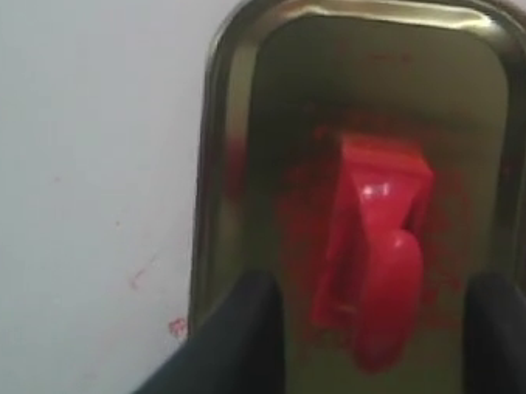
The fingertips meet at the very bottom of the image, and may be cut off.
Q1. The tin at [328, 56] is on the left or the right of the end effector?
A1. Left.

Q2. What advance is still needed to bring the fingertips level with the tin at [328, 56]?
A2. 8.4 cm.

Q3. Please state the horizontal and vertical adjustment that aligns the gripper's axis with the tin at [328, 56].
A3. 1.1 cm left, then 3.3 cm up.

